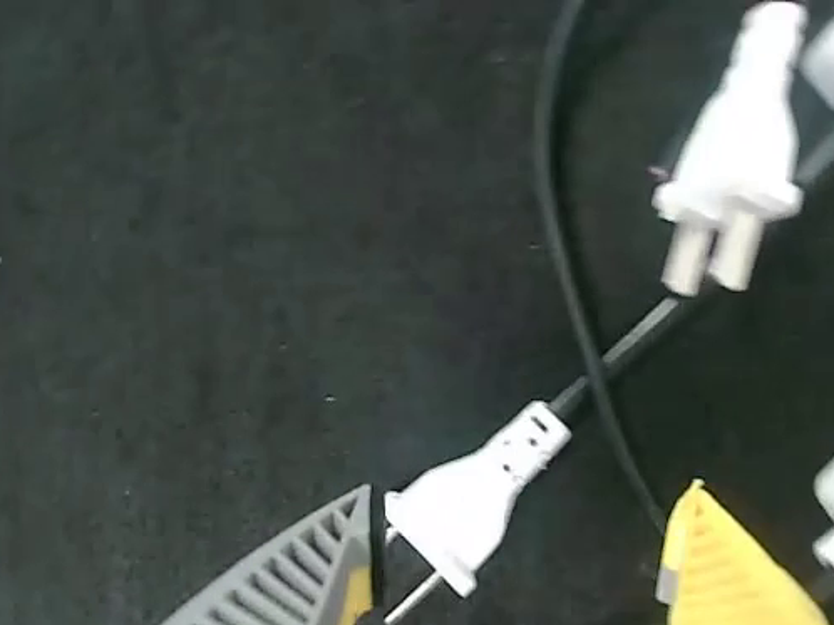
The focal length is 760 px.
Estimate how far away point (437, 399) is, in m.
0.156
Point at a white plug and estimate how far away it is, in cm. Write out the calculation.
Location: (729, 185)
Edges: (694, 126), (791, 175)
Size in the image = sqrt((791 - 694)**2 + (175 - 126)**2) = 109 px
Actual size ~ 2.1 cm
Distance from the camera = focal length * actual size / size in the image = 760 * 2.1 / 109 = 14.6 cm
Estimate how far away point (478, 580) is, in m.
0.158
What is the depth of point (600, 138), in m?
0.151
